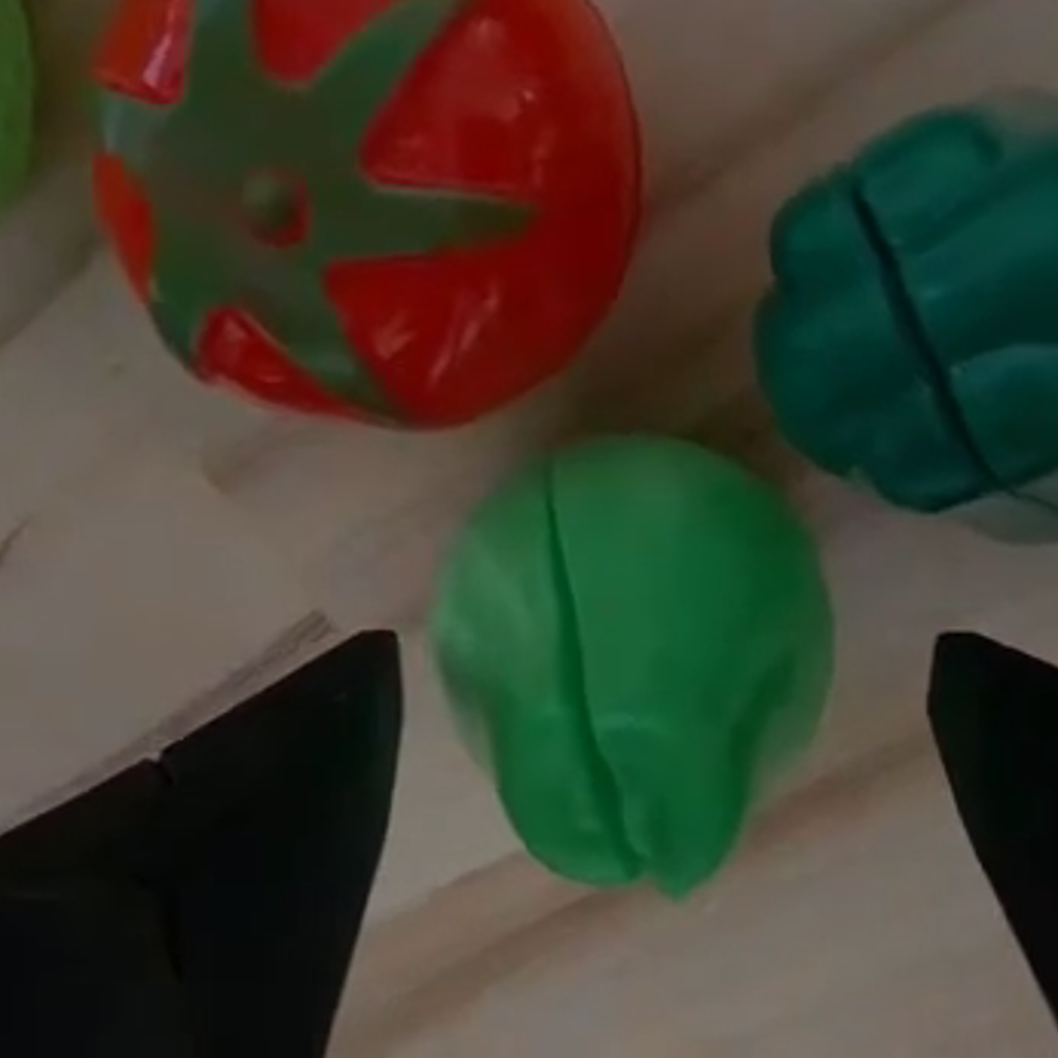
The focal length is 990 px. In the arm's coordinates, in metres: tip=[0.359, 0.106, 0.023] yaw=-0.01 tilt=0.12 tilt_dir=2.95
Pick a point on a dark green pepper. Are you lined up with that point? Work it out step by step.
Dark green pepper: pixel (1035, 307)
Spot straight below the gripper: (672, 688)
Gap right in the picture ~ 0.027 m
Gap up in the picture ~ 0.044 m
Picture right, in the arm's axes = (cos(yaw), sin(yaw)) = (cos(-0.01), sin(-0.01)) = (1.000, -0.010)
Picture up, in the arm's axes = (-sin(yaw), cos(yaw)) = (0.010, 1.000)
Move = gap right * picture right + gap up * picture up = 0.027 * (1.000, -0.010) + 0.044 * (0.010, 1.000) = (0.027, 0.044) m
Target = tip + move = (0.359, 0.106) + (0.027, 0.044) = (0.386, 0.150) m
Length of the move = sqrt(0.027**2 + 0.044**2) = 0.052 m
Lined up (within 0.02 m)? 0.052 >= 0.02, so no
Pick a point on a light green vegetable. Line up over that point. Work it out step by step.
Light green vegetable: pixel (637, 692)
Spot straight below the gripper: (672, 688)
Gap right in the picture ~ -0.002 m
Gap up in the picture ~ 0.008 m
Picture right, in the arm's axes = (cos(yaw), sin(yaw)) = (cos(-0.01), sin(-0.01)) = (1.000, -0.010)
Picture up, in the arm's axes = (-sin(yaw), cos(yaw)) = (0.010, 1.000)
Move = gap right * picture right + gap up * picture up = -0.002 * (1.000, -0.010) + 0.008 * (0.010, 1.000) = (-0.002, 0.008) m
Target = tip + move = (0.359, 0.106) + (-0.002, 0.008) = (0.357, 0.114) m
Length of the move = sqrt((-0.002)**2 + 0.008**2) = 0.008 m
Lined up to begin with (within 0.02 m)? 0.008 < 0.02, so yes
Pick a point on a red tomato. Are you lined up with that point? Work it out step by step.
Red tomato: pixel (362, 184)
Spot straight below the gripper: (672, 688)
Gap right in the picture ~ -0.027 m
Gap up in the picture ~ 0.053 m
Picture right, in the arm's axes = (cos(yaw), sin(yaw)) = (cos(-0.01), sin(-0.01)) = (1.000, -0.010)
Picture up, in the arm's axes = (-sin(yaw), cos(yaw)) = (0.010, 1.000)
Move = gap right * picture right + gap up * picture up = -0.027 * (1.000, -0.010) + 0.053 * (0.010, 1.000) = (-0.026, 0.053) m
Target = tip + move = (0.359, 0.106) + (-0.026, 0.053) = (0.333, 0.159) m
Length of the move = sqrt((-0.026)**2 + 0.053**2) = 0.059 m
Lined up (within 0.02 m)? 0.059 >= 0.02, so no
